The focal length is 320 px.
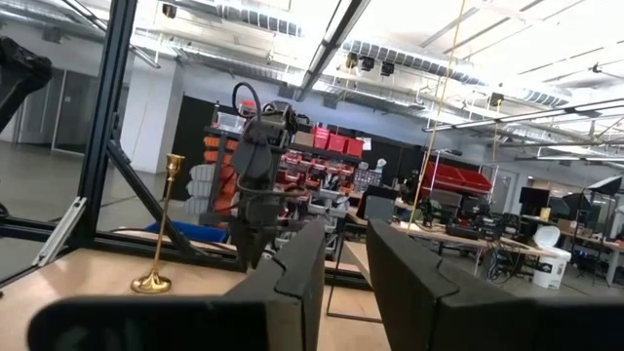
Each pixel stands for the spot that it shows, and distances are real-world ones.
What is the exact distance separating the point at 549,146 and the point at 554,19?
8.325 feet

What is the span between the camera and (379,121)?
4927 millimetres

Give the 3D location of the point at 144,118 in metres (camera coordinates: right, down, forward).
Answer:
(-2.198, -0.756, 4.037)

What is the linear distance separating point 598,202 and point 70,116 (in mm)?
8006

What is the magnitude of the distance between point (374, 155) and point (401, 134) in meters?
0.62

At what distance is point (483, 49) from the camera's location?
12.263 feet

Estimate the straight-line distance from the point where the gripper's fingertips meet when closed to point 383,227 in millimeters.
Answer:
17

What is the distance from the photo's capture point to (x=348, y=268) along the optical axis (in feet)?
2.75

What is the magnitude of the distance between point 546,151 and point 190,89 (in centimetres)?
556.5

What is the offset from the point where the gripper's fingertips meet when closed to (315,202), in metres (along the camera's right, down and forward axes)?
(-0.002, 0.177, 2.298)

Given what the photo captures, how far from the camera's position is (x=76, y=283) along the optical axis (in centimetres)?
52.5

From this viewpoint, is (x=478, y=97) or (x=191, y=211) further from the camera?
(x=478, y=97)

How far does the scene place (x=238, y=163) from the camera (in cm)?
49.4

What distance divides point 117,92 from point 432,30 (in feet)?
12.31

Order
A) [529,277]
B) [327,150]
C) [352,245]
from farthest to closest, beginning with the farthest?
[529,277], [327,150], [352,245]

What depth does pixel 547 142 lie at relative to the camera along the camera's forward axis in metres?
4.87

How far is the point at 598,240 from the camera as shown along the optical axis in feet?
16.01

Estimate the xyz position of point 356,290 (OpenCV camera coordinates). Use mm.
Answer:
(102, 275, 760)

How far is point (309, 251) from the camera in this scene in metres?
0.08

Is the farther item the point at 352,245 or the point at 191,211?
the point at 191,211

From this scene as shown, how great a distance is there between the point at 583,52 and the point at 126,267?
472.0cm

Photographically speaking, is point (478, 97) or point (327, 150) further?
point (478, 97)

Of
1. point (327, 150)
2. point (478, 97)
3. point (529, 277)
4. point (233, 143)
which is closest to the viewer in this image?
point (327, 150)

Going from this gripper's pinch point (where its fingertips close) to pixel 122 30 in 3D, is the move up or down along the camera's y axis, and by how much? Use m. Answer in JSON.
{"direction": "up", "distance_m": 0.311}

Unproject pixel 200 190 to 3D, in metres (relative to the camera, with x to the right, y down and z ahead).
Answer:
(-1.047, 0.127, 2.875)

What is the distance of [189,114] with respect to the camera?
3.67 m

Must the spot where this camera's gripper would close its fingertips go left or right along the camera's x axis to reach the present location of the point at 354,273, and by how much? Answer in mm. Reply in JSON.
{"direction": "right", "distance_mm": 95}
